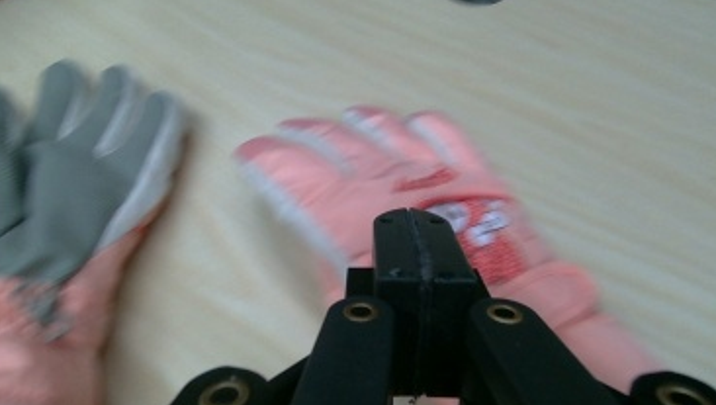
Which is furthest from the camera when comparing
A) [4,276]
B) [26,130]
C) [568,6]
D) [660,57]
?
[568,6]

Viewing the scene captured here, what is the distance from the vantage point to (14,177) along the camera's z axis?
0.197 m

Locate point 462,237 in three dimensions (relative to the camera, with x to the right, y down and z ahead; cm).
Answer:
(4.2, 1.4, 16.9)

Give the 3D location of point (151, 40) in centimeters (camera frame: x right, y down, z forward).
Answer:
(-14.8, -11.7, 30.8)

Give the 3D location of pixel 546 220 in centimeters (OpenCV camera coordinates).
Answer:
(9.7, 0.9, 21.5)

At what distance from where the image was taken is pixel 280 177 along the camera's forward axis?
18.2 centimetres

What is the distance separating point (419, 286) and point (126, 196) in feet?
0.592

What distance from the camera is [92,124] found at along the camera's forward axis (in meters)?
0.229

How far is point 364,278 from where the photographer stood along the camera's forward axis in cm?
8.9

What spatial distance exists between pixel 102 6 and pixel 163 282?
0.820 ft

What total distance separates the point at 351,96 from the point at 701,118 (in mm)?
206

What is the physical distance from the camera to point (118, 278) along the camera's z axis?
0.696 feet

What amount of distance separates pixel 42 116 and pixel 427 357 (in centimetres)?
25.3

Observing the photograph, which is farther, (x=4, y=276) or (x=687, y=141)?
(x=687, y=141)

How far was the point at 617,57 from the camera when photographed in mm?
273

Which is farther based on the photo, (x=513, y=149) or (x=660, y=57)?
(x=660, y=57)

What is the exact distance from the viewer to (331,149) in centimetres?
19.3

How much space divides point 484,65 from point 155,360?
25.1cm

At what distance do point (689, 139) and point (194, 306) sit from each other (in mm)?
280

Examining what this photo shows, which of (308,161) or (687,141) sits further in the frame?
(687,141)

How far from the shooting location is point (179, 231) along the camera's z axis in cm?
22.4

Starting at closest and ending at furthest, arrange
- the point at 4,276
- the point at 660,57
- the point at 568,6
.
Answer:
the point at 4,276
the point at 660,57
the point at 568,6

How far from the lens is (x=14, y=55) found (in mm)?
308
